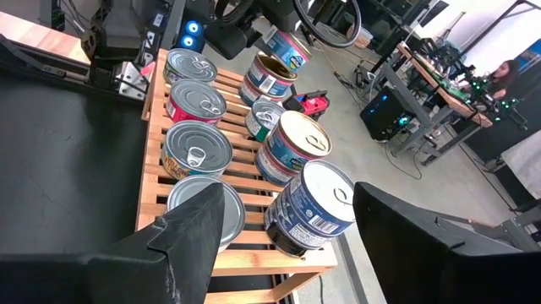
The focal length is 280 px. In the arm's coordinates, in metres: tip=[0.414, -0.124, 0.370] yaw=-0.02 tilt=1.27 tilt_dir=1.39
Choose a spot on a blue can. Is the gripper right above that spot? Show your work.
Blue can: pixel (310, 210)
Where the gripper would land: below the picture
Error right in the picture ≈ 0.101 m
Error up in the picture ≈ 0.110 m
Picture right, in the arm's axes = (cos(yaw), sin(yaw)) = (cos(-0.02), sin(-0.02)) = (1.000, -0.020)
Picture up, in the arm's axes = (-sin(yaw), cos(yaw)) = (0.020, 1.000)
Move = error right × picture right + error up × picture up = 0.101 × (1.000, -0.020) + 0.110 × (0.020, 1.000) = (0.103, 0.108) m
New position = tip + move = (0.414, -0.124) + (0.103, 0.108) = (0.517, -0.016) m
Length of the move = √(0.103² + 0.108²) = 0.149 m
Lined up (within 0.02 m)? 0.149 ≥ 0.02, so no
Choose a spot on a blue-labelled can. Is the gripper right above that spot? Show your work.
Blue-labelled can: pixel (299, 140)
Where the gripper would land: below the picture
Error right in the picture ≈ 0.094 m
Error up in the picture ≈ 0.220 m
Picture right, in the arm's axes = (cos(yaw), sin(yaw)) = (cos(-0.02), sin(-0.02)) = (1.000, -0.020)
Picture up, in the arm's axes = (-sin(yaw), cos(yaw)) = (0.020, 1.000)
Move = error right × picture right + error up × picture up = 0.094 × (1.000, -0.020) + 0.220 × (0.020, 1.000) = (0.098, 0.218) m
New position = tip + move = (0.414, -0.124) + (0.098, 0.218) = (0.512, 0.094) m
Length of the move = √(0.098² + 0.218²) = 0.239 m
Lined up (within 0.02 m)? 0.239 ≥ 0.02, so no
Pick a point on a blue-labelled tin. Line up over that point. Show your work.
Blue-labelled tin: pixel (288, 49)
Where the gripper would land: below the picture
Error right in the picture ≈ 0.053 m
Error up in the picture ≈ 0.373 m
Picture right, in the arm's axes = (cos(yaw), sin(yaw)) = (cos(-0.02), sin(-0.02)) = (1.000, -0.020)
Picture up, in the arm's axes = (-sin(yaw), cos(yaw)) = (0.020, 1.000)
Move = error right × picture right + error up × picture up = 0.053 × (1.000, -0.020) + 0.373 × (0.020, 1.000) = (0.060, 0.372) m
New position = tip + move = (0.414, -0.124) + (0.060, 0.372) = (0.474, 0.248) m
Length of the move = √(0.060² + 0.372²) = 0.377 m
Lined up before moving (within 0.02 m)? 0.377 ≥ 0.02, so no
